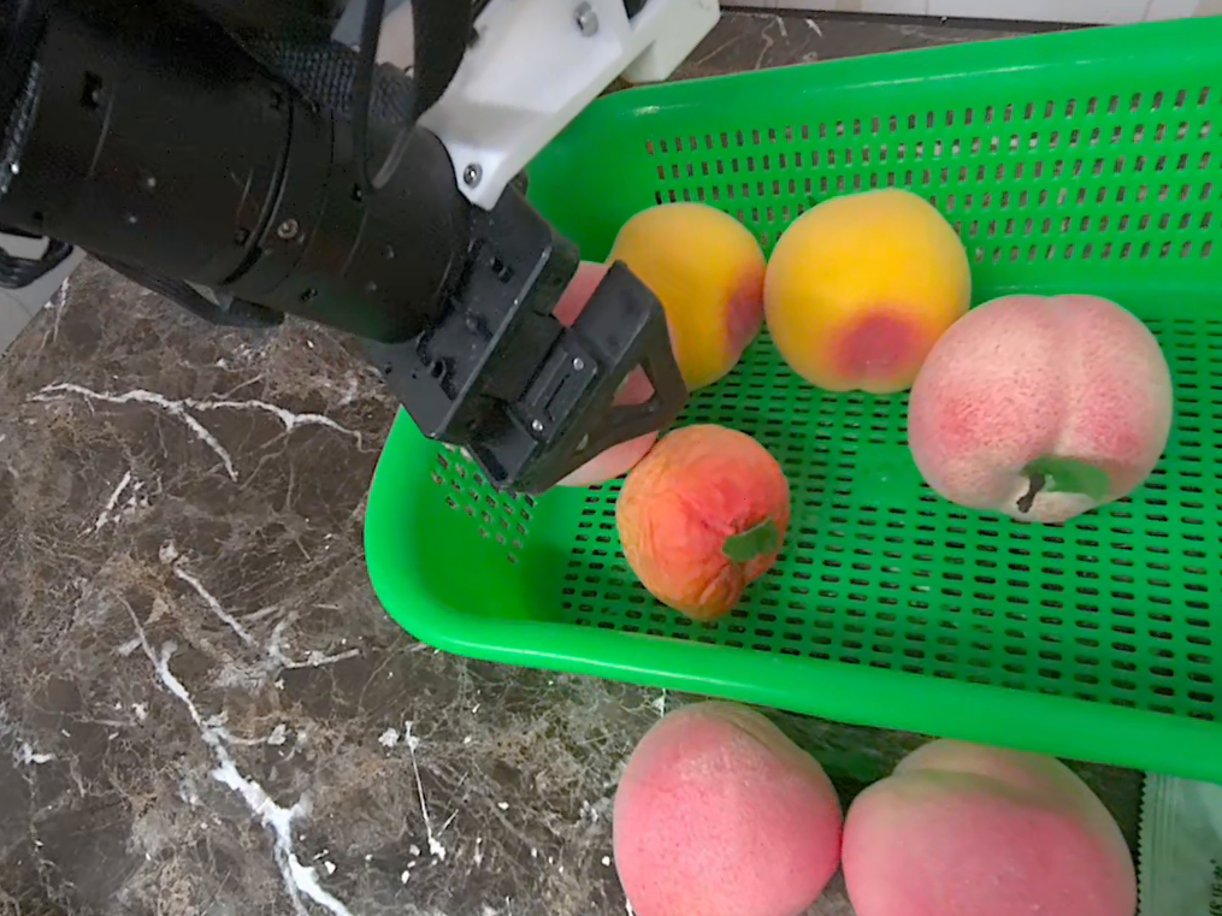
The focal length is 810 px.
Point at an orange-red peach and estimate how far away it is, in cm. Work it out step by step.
Location: (704, 494)
Edge pixels: (640, 581), (765, 451)
Span in the image = sqrt((765 - 640)^2 + (581 - 451)^2) = 180 px
Physical span: about 6.7 cm
Depth = focal length * physical span / span in the image = 810 * 6.7 / 180 = 30.1 cm
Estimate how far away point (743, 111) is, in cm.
35.9
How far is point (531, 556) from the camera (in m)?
0.385
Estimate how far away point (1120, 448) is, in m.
0.265
